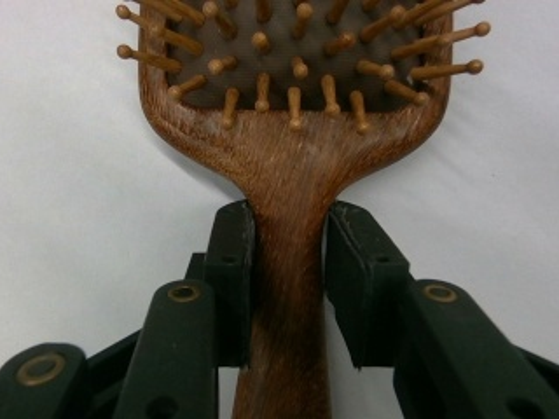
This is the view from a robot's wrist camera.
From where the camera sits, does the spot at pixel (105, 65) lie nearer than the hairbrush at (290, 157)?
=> No
